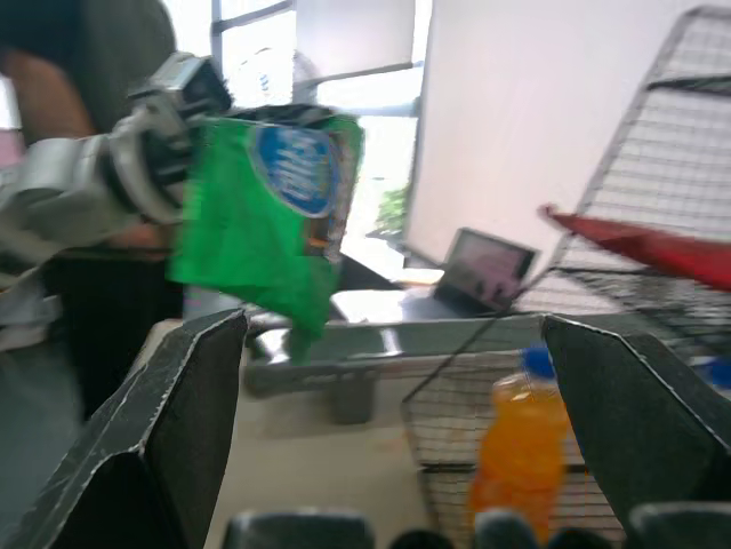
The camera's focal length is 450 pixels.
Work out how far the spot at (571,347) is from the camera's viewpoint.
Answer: 0.092 m
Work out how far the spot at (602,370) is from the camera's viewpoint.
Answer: 0.082 m
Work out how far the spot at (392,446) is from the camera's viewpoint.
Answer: 0.425 m
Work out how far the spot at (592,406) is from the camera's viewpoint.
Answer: 0.083 m
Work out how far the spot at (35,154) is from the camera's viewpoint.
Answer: 0.295 m
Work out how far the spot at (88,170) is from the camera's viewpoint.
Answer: 0.288 m
